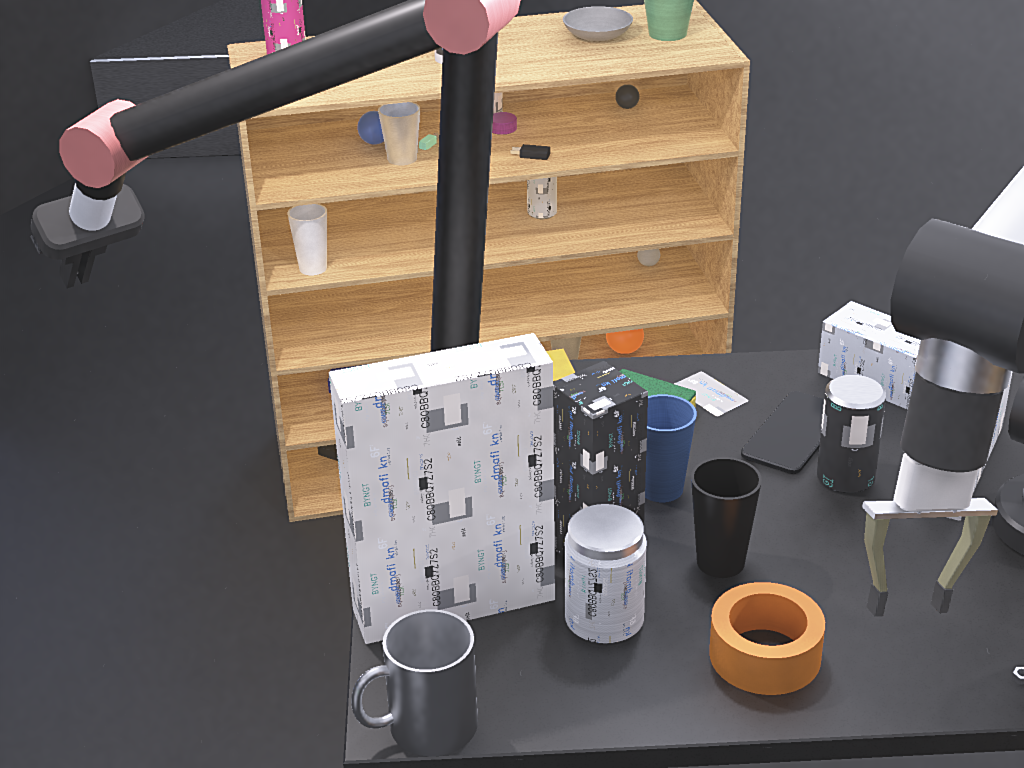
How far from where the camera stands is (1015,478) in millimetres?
1749

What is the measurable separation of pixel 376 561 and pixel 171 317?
81.47 inches

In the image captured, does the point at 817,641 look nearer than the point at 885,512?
No

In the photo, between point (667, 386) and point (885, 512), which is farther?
point (667, 386)

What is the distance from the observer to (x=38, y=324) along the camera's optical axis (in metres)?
3.48

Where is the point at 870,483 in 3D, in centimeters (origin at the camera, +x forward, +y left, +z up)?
(178.9, -40.5, -11.2)

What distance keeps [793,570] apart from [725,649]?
0.620ft

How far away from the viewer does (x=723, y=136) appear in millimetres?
2705

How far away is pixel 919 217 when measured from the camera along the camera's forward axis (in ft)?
12.51

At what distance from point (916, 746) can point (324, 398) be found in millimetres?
1627

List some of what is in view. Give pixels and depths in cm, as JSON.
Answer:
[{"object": "cup", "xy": [668, 446], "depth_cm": 173.1}]

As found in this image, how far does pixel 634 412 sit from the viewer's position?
5.215ft

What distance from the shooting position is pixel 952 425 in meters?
1.28

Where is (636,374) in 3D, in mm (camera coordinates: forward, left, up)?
(1957, -154, 12)

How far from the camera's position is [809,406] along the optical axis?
6.305 ft

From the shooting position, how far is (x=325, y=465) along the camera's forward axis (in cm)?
300.6

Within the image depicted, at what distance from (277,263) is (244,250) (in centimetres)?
108.6

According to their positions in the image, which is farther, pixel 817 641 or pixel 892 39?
pixel 892 39
